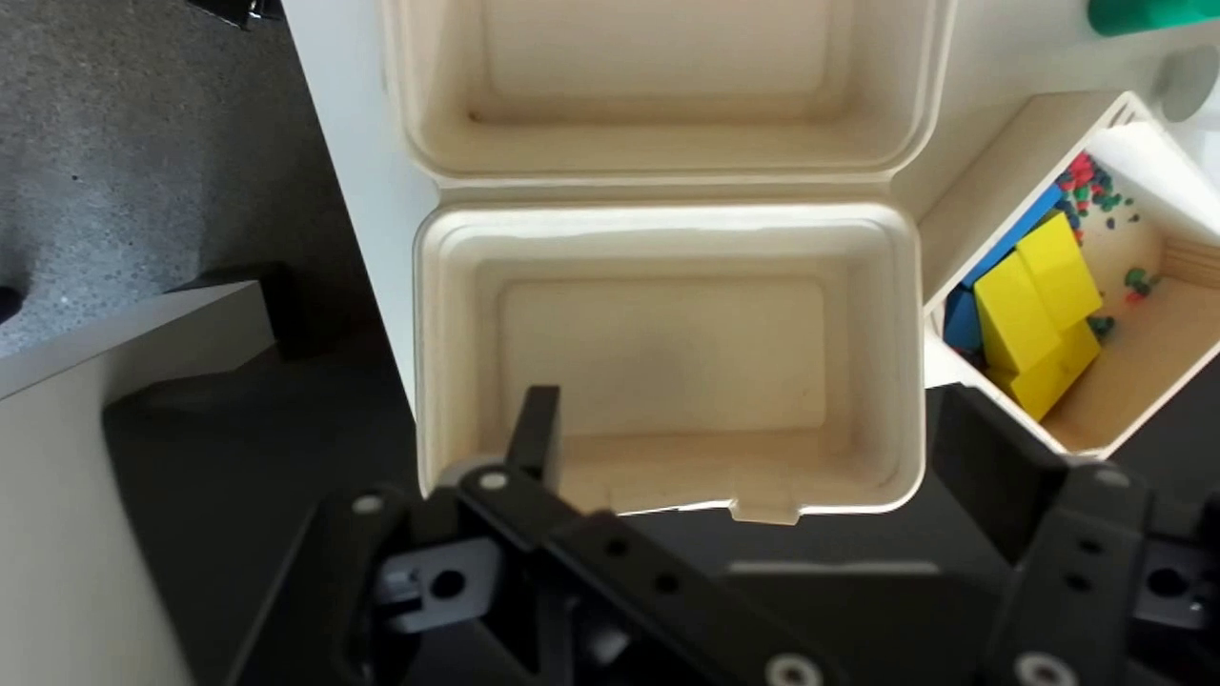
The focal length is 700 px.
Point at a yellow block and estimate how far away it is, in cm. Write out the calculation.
Position in the image: (1048, 249)
Opposite edges: (1035, 285), (1083, 260)
Apparent size = sqrt((1083 - 1035)**2 + (285 - 260)**2) = 54 px
Actual size ~ 3.0 cm
Depth = focal length * actual size / apparent size = 700 * 3.0 / 54 = 38.9 cm
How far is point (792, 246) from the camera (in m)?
0.33
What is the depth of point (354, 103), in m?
0.34
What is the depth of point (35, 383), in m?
0.59
